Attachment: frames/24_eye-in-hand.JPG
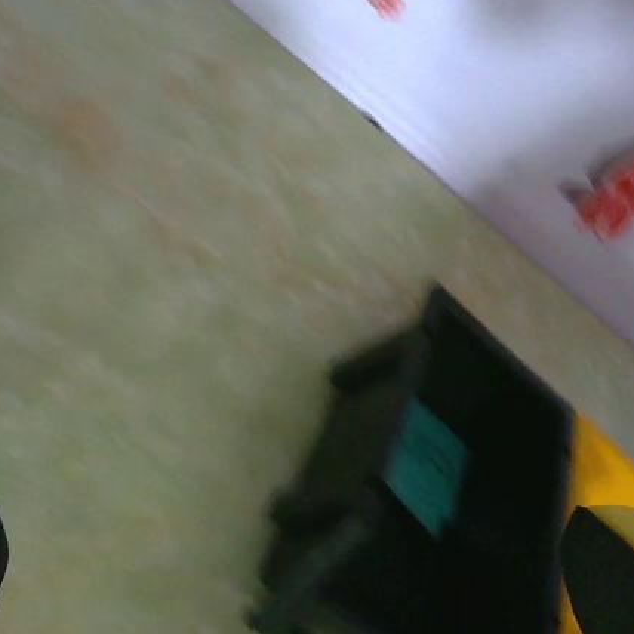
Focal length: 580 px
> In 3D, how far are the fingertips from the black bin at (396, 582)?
24.7 centimetres.
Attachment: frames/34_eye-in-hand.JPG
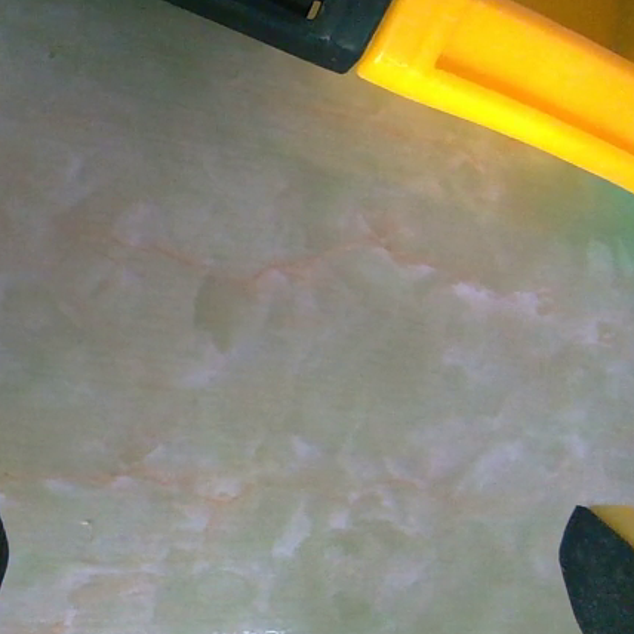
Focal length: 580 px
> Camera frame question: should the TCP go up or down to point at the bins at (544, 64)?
Up.
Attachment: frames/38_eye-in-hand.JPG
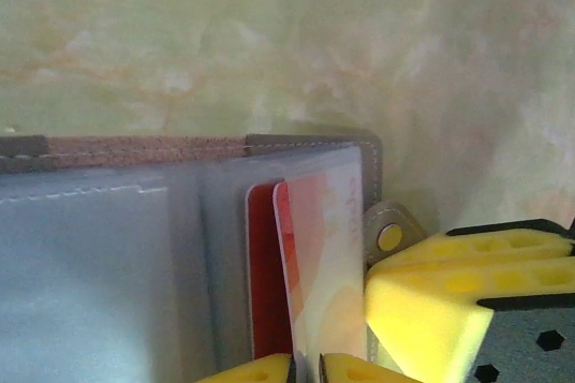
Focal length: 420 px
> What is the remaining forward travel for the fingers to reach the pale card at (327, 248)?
2.3 centimetres.
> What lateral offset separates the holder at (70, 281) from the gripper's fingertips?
4.8 centimetres to the left.
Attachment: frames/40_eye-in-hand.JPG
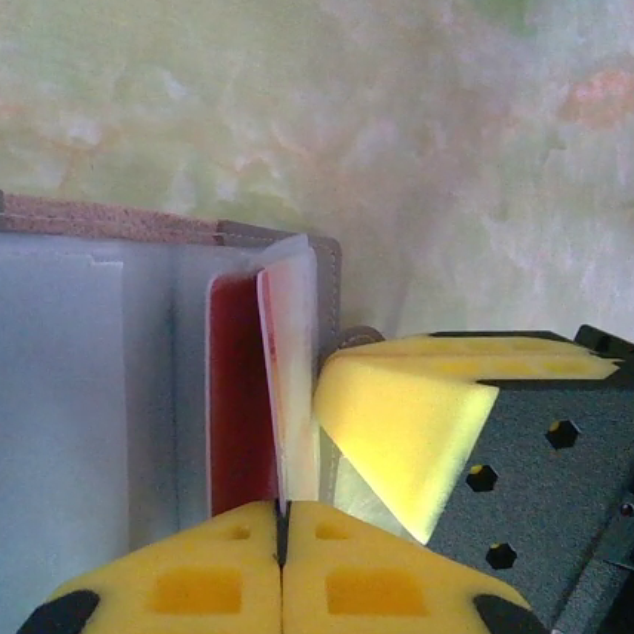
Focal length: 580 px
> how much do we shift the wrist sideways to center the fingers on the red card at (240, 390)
0.9 centimetres to the left.
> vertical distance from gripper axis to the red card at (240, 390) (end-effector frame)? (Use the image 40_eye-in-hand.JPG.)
0.4 centimetres up.
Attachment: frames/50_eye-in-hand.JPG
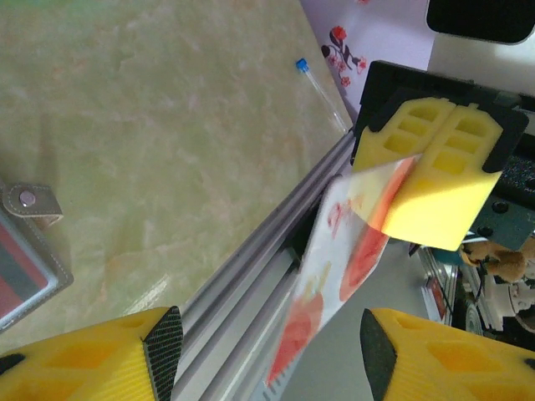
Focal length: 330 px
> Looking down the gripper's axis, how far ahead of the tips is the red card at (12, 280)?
8.0 centimetres.
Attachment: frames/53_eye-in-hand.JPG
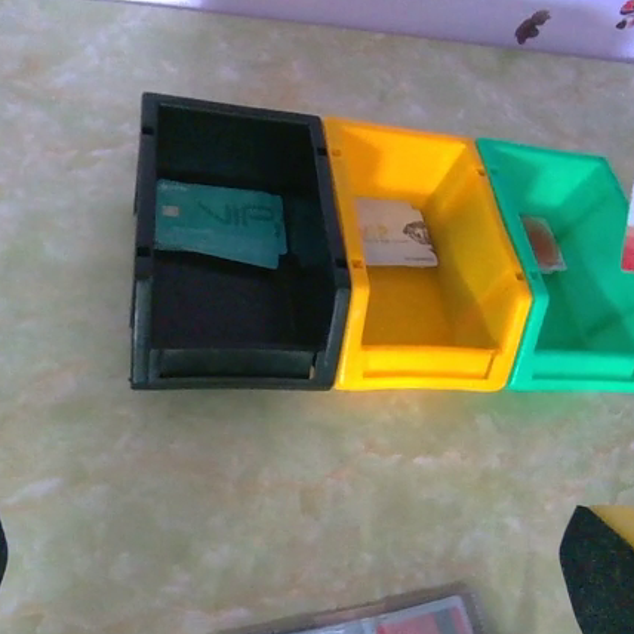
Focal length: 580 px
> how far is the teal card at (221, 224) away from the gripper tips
33.3 centimetres.
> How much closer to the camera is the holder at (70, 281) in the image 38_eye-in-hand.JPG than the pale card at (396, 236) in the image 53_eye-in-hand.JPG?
36.6 centimetres.
